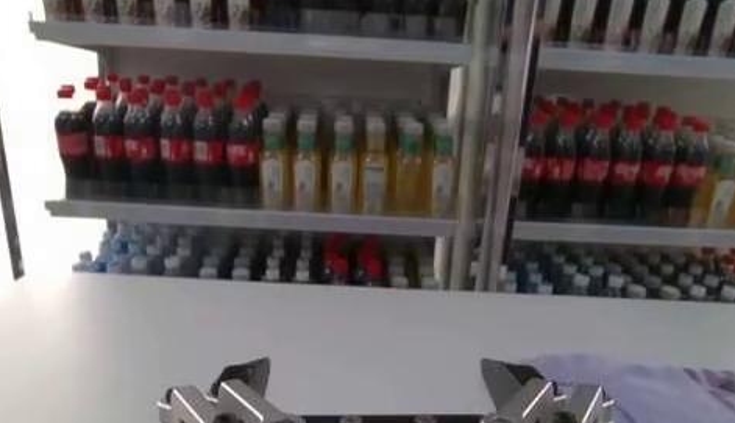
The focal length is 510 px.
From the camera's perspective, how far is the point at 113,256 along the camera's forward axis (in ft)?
4.000

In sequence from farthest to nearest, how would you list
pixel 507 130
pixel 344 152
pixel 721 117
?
pixel 721 117
pixel 344 152
pixel 507 130

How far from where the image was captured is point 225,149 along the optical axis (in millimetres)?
1090

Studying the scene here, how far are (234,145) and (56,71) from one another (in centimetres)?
82.8

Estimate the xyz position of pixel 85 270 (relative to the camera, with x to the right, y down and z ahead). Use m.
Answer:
(-0.654, 0.137, 1.153)

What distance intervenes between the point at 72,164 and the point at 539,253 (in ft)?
3.740

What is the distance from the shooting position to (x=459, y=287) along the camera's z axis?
3.643ft

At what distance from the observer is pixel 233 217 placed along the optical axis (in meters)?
1.094

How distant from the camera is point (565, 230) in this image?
3.709 ft

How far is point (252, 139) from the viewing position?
3.546ft

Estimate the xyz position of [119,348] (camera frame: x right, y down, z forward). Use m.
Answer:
(-0.222, 0.123, 0.443)

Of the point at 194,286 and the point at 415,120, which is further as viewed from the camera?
the point at 415,120

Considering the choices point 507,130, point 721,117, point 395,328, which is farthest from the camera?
point 721,117

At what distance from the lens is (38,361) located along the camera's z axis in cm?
41.4

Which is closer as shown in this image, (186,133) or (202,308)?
(202,308)

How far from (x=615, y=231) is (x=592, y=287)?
160 mm

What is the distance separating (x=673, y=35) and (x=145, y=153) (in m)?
1.136

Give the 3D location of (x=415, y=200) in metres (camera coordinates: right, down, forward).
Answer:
(0.106, -0.023, 1.139)

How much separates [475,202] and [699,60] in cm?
54.0

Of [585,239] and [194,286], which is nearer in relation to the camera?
[194,286]

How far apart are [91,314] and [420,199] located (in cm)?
76.5

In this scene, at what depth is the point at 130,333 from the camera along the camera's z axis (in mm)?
467

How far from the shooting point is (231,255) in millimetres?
1270
